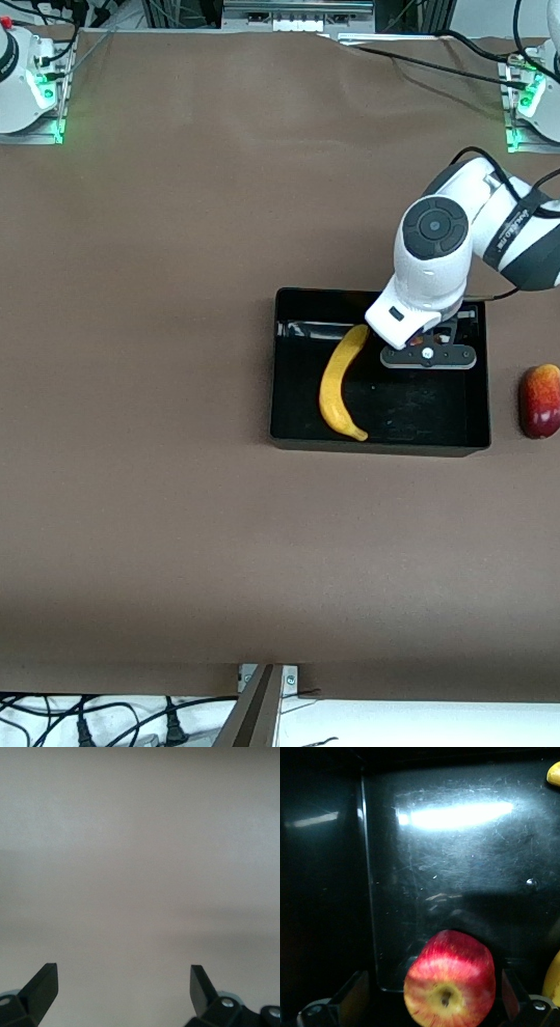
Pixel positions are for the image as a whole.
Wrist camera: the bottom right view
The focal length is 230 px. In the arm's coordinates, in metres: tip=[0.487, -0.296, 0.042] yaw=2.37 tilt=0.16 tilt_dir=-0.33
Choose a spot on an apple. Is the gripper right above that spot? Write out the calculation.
Apple: pixel (450, 979)
Spot straight below the gripper: (436, 974)
Offset right in the picture ≈ 0.011 m
Offset up in the picture ≈ 0.006 m (measured parallel to the ground, though from here the point appears below the landing spot)
Picture right, in the arm's axes = (cos(yaw), sin(yaw)) = (cos(2.37), sin(2.37)) = (-0.717, 0.697)
Picture up, in the arm's axes = (-sin(yaw), cos(yaw)) = (-0.697, -0.717)
Move = offset right × picture right + offset up × picture up = 0.011 × (-0.717, 0.697) + 0.006 × (-0.697, -0.717) = (-0.012, 0.003) m
Goal = tip + move = (0.487, -0.296) + (-0.012, 0.003) = (0.475, -0.293) m
Length of the move = √((-0.012)² + 0.003²) = 0.012 m
Lined up (within 0.02 m)? 0.012 < 0.02, so yes
